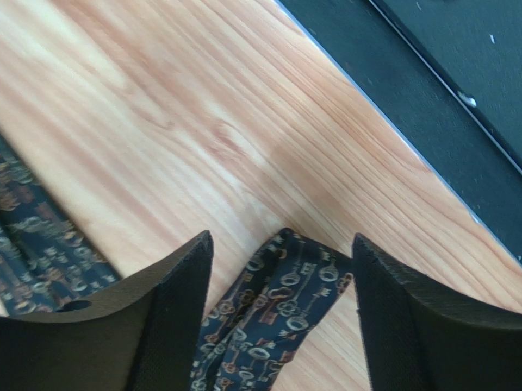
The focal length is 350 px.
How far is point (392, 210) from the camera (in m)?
0.17
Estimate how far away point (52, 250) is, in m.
0.22
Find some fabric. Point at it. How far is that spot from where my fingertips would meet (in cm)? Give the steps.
Where the fingertips would meet: at (282, 244), depth: about 14.9 cm
Fabric: at (292, 281), depth: about 16.8 cm
Ahead = object depth - fingertip depth = 16.8 - 14.9 = 1.9 cm
Right of the fingertips: about 0.5 cm
Down from the fingertips: about 2.0 cm
Total distance = sqrt(ahead^2 + right^2 + down^2) = sqrt(1.9^2 + 0.5^2 + 2.0^2) = 2.8 cm
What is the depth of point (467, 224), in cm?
16.4
